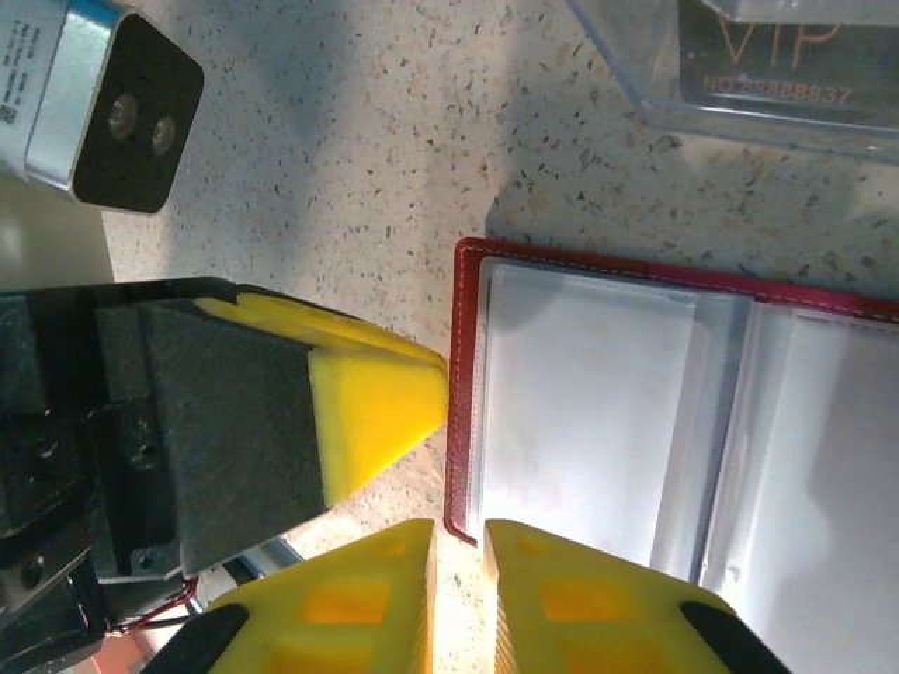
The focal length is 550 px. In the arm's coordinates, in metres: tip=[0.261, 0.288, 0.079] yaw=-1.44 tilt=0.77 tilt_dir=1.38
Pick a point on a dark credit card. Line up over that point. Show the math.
Dark credit card: at (829, 73)
Going straight down, the gripper lands at: (619, 441)
Gap right in the picture ≈ 0.032 m
Gap up in the picture ≈ 0.080 m
Picture right, in the arm's axes = (cos(yaw), sin(yaw)) = (cos(-1.44), sin(-1.44)) = (0.130, -0.991)
Picture up, in the arm's axes = (-sin(yaw), cos(yaw)) = (0.991, 0.130)
Move = gap right × picture right + gap up × picture up = 0.032 × (0.130, -0.991) + 0.080 × (0.991, 0.130) = (0.083, -0.021) m
Goal = tip + move = (0.261, 0.288) + (0.083, -0.021) = (0.344, 0.267) m
Length of the move = √(0.083² + (-0.021)²) = 0.086 m
Lined up already (within 0.02 m)? 0.086 ≥ 0.02, so no
